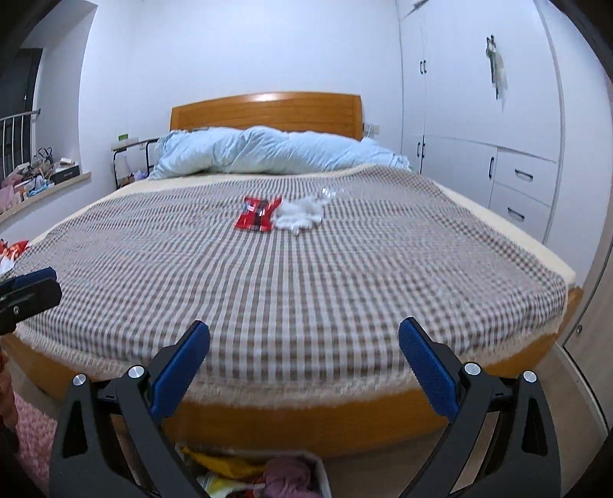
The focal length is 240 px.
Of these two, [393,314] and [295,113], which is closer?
[393,314]

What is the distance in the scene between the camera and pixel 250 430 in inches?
8.89

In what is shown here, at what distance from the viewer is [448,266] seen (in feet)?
1.019

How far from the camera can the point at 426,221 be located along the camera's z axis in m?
0.480

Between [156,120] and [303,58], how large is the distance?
60.30 inches

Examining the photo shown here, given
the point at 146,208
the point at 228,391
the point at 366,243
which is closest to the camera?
the point at 228,391

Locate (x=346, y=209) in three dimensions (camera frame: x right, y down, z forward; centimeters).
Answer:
(9.4, -9.9, 52.3)

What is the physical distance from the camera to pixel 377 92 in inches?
70.91

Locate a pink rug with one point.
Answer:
(30, 440)

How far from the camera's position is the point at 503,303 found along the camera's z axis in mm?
220

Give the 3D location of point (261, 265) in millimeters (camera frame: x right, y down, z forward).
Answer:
(-58, 16, 314)

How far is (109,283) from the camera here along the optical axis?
0.831 feet

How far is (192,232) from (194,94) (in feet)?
6.871

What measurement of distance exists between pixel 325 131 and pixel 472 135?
1.256 meters

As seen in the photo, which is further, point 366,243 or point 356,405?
point 366,243

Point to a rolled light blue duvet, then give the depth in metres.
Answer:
[267, 153], 0.968 metres

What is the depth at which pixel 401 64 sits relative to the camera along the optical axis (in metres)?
1.649

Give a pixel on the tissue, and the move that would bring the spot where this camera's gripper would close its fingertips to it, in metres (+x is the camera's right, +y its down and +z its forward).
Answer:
(300, 213), offset (-0.011, -0.120, 0.352)

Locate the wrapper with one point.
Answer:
(255, 214)

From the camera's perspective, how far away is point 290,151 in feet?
3.145

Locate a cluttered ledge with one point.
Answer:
[38, 176]

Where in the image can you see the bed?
(345, 421)

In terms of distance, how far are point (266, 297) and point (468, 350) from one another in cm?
23.3
